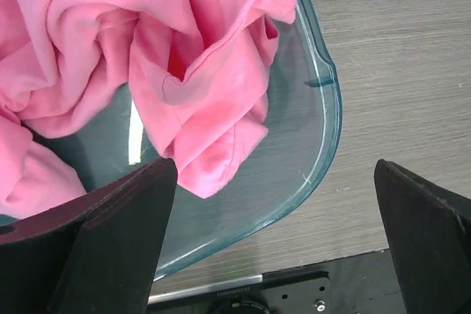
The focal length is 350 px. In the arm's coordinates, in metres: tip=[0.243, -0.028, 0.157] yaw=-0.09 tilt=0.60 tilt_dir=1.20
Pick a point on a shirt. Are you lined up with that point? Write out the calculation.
Shirt: pixel (106, 13)
Where the gripper would land if it went straight down: (251, 111)
Offset right in the picture: about -0.073 m
Offset up in the picture: about 0.062 m
Picture right, in the arm's axes = (cos(yaw), sin(yaw)) = (cos(-0.09), sin(-0.09)) = (0.996, -0.090)
Picture up, in the arm's axes = (-sin(yaw), cos(yaw)) = (0.090, 0.996)
Move = offset right * picture right + offset up * picture up = -0.073 * (0.996, -0.090) + 0.062 * (0.090, 0.996) = (-0.067, 0.068) m
New position = tip + move = (0.243, -0.028) + (-0.067, 0.068) = (0.176, 0.040) m
Length of the move = sqrt((-0.067)^2 + 0.068^2) = 0.095 m
Lined up (within 0.02 m)? 0.095 >= 0.02, so no
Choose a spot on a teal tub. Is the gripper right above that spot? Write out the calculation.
Teal tub: pixel (327, 97)
Where the gripper would land if it went straight down: (251, 111)
Offset right in the picture: about 0.044 m
Offset up in the picture: about 0.013 m
Picture right, in the arm's axes = (cos(yaw), sin(yaw)) = (cos(-0.09), sin(-0.09)) = (0.996, -0.090)
Picture up, in the arm's axes = (-sin(yaw), cos(yaw)) = (0.090, 0.996)
Move = offset right * picture right + offset up * picture up = 0.044 * (0.996, -0.090) + 0.013 * (0.090, 0.996) = (0.045, 0.009) m
New position = tip + move = (0.243, -0.028) + (0.045, 0.009) = (0.288, -0.019) m
Length of the move = sqrt(0.045^2 + 0.009^2) = 0.046 m
Lined up (within 0.02 m)? 0.046 >= 0.02, so no
